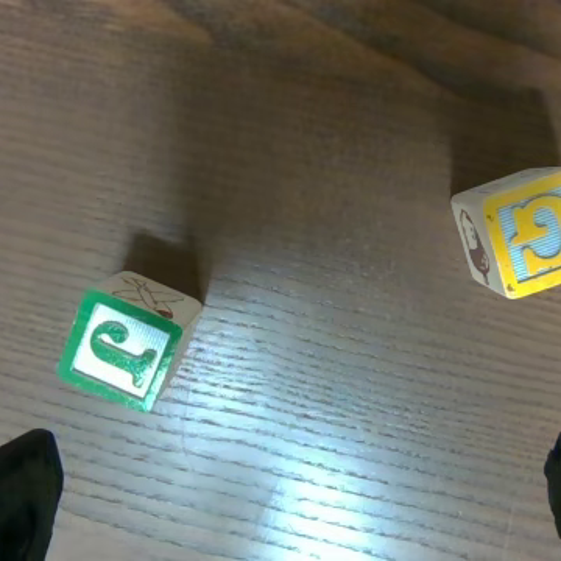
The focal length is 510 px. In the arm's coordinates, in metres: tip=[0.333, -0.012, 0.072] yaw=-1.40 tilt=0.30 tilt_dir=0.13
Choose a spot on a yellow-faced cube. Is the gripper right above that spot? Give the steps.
Yellow-faced cube: at (525, 215)
Where the gripper would land: (294, 342)
Offset right in the image ≈ 0.064 m
Offset up in the image ≈ 0.045 m
Image right, in the arm's axes = (cos(yaw), sin(yaw)) = (cos(-1.40), sin(-1.40)) = (0.170, -0.985)
Image up, in the arm's axes = (-sin(yaw), cos(yaw)) = (0.985, 0.170)
Move = offset right × image right + offset up × image up = 0.064 × (0.170, -0.985) + 0.045 × (0.985, 0.170) = (0.055, -0.055) m
New position = tip + move = (0.333, -0.012) + (0.055, -0.055) = (0.388, -0.067) m
Length of the move = √(0.055² + (-0.055)²) = 0.078 m
Lined up (within 0.02 m)? 0.078 ≥ 0.02, so no
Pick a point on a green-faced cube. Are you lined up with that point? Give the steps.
Green-faced cube: at (134, 321)
Where the gripper would land: (294, 342)
Offset right in the image ≈ -0.045 m
Offset up in the image ≈ 0.014 m
Image right, in the arm's axes = (cos(yaw), sin(yaw)) = (cos(-1.40), sin(-1.40)) = (0.170, -0.985)
Image up, in the arm's axes = (-sin(yaw), cos(yaw)) = (0.985, 0.170)
Move = offset right × image right + offset up × image up = -0.045 × (0.170, -0.985) + 0.014 × (0.985, 0.170) = (0.006, 0.047) m
New position = tip + move = (0.333, -0.012) + (0.006, 0.047) = (0.339, 0.035) m
Length of the move = √(0.006² + 0.047²) = 0.047 m
Lined up (within 0.02 m)? 0.047 ≥ 0.02, so no
